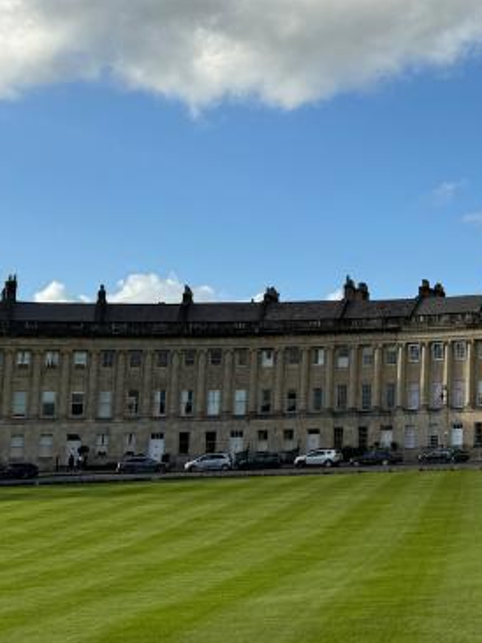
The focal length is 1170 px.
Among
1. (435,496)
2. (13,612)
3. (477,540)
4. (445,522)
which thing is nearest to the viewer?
(13,612)

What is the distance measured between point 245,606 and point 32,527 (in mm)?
22764

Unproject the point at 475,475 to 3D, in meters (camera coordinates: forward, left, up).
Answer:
(68.23, -13.68, -8.94)

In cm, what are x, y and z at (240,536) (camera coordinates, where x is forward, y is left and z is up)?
(3616, -2, -646)

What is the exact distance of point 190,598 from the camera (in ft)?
73.8

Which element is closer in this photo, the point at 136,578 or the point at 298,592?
the point at 298,592

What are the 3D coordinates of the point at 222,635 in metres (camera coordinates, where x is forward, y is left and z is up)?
(17.94, 0.24, -4.62)

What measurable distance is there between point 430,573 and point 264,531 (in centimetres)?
1406

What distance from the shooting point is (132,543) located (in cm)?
3529

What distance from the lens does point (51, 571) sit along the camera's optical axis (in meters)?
28.6

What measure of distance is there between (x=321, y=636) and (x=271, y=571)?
9253 mm

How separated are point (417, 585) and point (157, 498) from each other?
3531 centimetres

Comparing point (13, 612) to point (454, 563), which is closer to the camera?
point (13, 612)

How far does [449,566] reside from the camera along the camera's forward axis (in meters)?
25.2

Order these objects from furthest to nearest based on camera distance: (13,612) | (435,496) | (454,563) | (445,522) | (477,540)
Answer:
(435,496), (445,522), (477,540), (454,563), (13,612)

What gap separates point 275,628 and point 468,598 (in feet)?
12.6

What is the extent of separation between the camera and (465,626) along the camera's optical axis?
17.4m

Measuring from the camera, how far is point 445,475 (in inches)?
2753

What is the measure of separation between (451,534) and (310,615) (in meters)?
14.8

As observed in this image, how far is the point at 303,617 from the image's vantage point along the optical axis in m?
19.1

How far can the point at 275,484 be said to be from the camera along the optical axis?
6534 centimetres

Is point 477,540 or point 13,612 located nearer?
point 13,612

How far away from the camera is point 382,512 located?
43.6m
